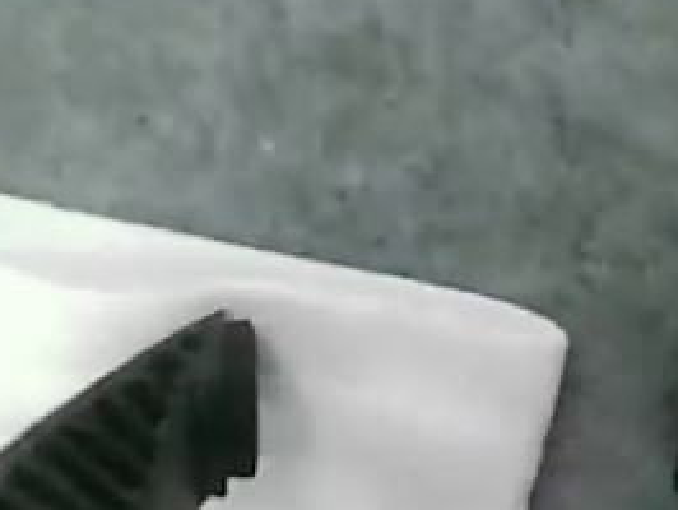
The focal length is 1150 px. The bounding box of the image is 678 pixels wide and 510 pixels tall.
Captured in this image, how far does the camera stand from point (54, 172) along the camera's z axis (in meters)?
0.123

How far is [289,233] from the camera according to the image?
0.123 meters

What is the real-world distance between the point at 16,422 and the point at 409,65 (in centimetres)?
5.8

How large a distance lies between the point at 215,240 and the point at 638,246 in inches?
1.74

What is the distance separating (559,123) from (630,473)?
0.039 m

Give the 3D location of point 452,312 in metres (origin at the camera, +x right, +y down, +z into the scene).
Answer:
(0.012, 0.006, 0.123)

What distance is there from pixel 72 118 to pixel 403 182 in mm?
35

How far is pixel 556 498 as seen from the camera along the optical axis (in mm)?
129

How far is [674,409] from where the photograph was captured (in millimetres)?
126

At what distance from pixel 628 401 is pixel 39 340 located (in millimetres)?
64

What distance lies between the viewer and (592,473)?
128 millimetres

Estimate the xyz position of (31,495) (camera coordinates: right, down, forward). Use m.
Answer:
(-0.026, 0.020, 0.098)

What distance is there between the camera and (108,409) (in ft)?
0.353

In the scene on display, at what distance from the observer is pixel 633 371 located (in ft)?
0.409

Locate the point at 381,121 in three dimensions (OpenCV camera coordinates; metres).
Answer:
(0.004, -0.014, 0.119)

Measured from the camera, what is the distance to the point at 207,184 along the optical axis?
0.122 m

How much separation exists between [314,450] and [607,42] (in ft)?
0.174

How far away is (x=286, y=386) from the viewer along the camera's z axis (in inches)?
4.97
